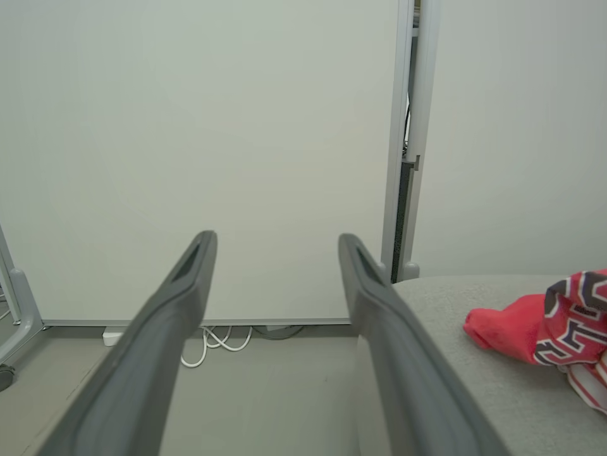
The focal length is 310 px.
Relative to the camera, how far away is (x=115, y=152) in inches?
25.99

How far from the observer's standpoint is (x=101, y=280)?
0.775m

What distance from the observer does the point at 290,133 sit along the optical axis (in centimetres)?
66.1

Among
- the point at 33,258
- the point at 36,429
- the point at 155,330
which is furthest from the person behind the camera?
the point at 33,258

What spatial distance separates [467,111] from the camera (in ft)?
2.150

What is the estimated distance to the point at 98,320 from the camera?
0.818m

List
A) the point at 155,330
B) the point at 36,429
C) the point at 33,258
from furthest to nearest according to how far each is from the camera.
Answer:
the point at 33,258 → the point at 36,429 → the point at 155,330

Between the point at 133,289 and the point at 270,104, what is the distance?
0.589 metres

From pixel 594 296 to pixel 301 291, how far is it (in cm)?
61.7

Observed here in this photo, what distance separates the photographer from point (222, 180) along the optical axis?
69.2 cm

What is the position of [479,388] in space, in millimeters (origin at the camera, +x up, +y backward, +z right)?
(-151, -297, 165)

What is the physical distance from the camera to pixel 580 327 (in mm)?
259

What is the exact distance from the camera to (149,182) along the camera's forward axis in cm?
68.7

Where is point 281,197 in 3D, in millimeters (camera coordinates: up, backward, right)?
(69, -711, -54)

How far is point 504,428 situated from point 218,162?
632mm

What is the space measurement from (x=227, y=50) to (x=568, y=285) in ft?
2.102

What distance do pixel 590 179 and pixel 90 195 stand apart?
114.6cm

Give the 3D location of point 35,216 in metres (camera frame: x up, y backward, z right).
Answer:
(0.027, -0.707, -0.667)

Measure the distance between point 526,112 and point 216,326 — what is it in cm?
93.6

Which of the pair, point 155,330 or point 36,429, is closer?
point 155,330

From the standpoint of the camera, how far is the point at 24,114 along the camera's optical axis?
0.623 m

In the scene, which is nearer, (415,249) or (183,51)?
(183,51)

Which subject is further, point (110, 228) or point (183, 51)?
point (110, 228)
